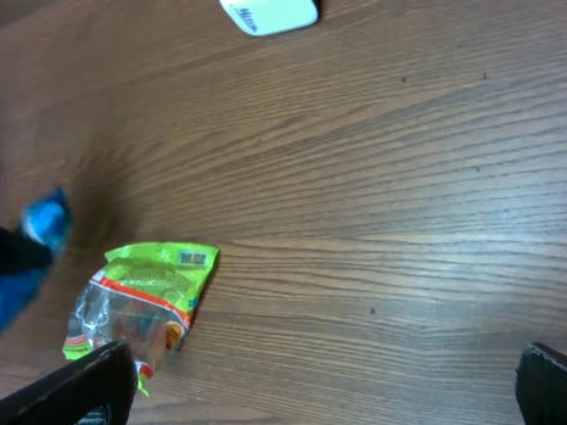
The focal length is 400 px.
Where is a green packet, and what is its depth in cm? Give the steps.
Location: (136, 303)
Edge pixels: (90, 280), (190, 325)
Apparent size = sqrt((190 - 90)^2 + (325 - 280)^2) = 110 px
Real size ≈ 10.5 cm
Depth = focal length * real size / apparent size = 400 * 10.5 / 110 = 38.2 cm
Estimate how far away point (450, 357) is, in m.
0.303
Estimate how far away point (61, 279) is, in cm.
51.7
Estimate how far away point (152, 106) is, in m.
0.479
